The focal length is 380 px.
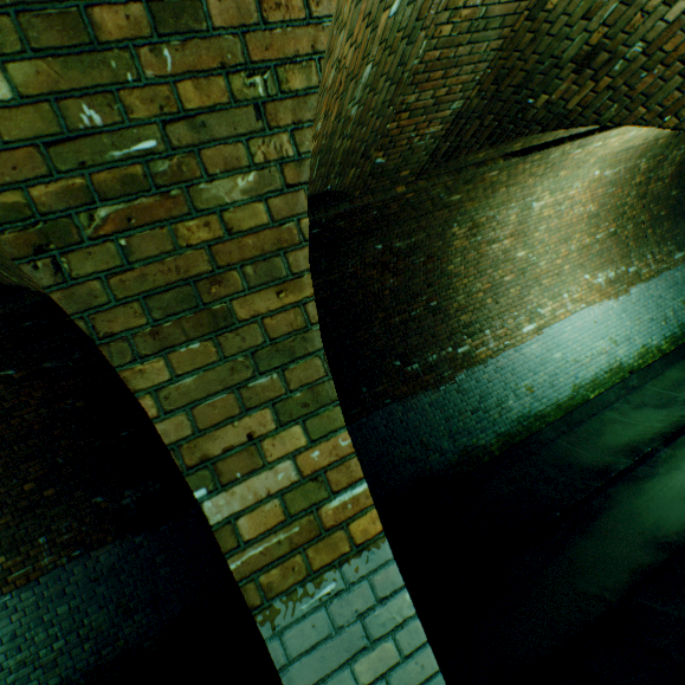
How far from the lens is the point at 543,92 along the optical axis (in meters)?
3.59

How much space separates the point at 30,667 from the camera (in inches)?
185

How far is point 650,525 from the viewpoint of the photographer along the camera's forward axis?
14.7ft

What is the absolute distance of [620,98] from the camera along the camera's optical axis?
3518mm

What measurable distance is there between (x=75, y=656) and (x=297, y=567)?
5.95 meters

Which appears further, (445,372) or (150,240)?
(445,372)

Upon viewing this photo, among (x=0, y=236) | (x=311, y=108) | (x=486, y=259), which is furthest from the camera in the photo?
(x=486, y=259)

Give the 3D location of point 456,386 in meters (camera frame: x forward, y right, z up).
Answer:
(7.08, 2.10, -0.82)

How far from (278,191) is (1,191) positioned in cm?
76

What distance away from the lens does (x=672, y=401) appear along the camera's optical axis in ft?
23.6

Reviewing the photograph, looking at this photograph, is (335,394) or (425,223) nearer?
(335,394)

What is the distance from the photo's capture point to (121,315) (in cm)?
113

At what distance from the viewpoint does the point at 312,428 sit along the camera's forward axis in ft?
4.23

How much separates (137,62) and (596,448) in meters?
7.89

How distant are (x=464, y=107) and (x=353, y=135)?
136 cm

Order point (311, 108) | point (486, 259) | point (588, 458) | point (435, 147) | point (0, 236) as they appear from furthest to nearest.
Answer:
point (486, 259) → point (588, 458) → point (435, 147) → point (311, 108) → point (0, 236)

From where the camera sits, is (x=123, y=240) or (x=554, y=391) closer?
(x=123, y=240)

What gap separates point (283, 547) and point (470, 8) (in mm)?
3406

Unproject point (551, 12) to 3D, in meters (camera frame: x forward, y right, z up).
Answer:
(2.90, 1.59, 2.51)

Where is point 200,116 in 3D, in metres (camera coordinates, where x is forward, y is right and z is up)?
(1.14, -0.43, 0.69)

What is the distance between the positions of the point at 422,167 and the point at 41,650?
765 cm

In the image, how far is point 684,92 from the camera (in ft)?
10.8

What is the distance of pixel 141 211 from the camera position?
1.12 metres
